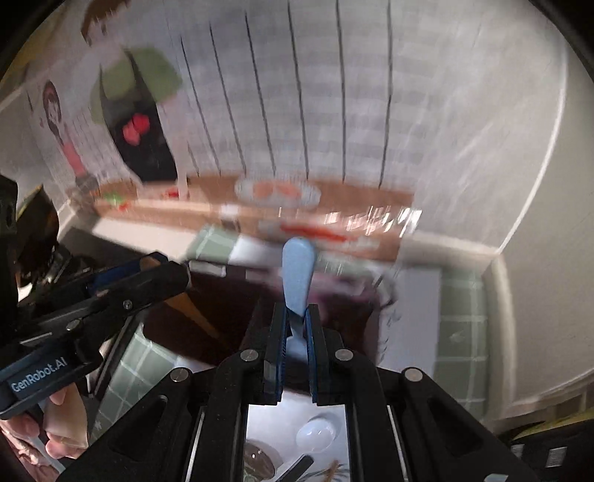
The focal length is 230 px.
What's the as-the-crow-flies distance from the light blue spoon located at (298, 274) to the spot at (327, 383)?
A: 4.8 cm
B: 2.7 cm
A
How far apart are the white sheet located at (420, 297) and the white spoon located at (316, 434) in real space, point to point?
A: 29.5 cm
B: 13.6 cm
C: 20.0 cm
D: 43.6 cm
C
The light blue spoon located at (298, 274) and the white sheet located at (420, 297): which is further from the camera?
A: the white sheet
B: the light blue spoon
A
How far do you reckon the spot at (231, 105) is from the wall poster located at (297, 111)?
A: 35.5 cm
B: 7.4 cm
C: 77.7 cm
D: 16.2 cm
B
